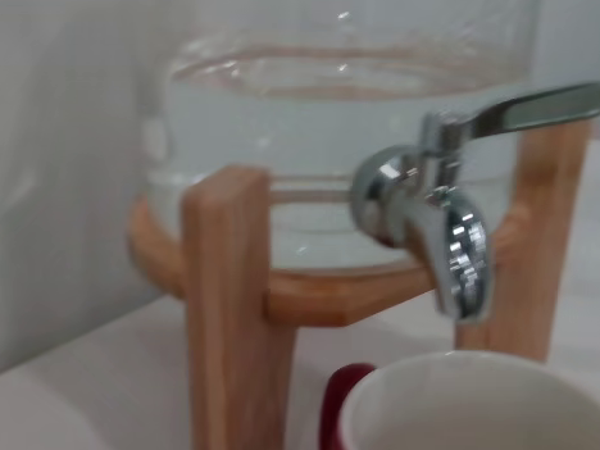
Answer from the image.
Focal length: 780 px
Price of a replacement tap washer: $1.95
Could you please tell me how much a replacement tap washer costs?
A replacement tap washer costs $1.95.

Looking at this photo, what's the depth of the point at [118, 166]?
42.2 centimeters

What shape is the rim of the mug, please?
The rim of the mug is round.

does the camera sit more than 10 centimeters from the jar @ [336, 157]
Yes

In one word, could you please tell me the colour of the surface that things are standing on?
White

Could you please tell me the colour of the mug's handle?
Dark red

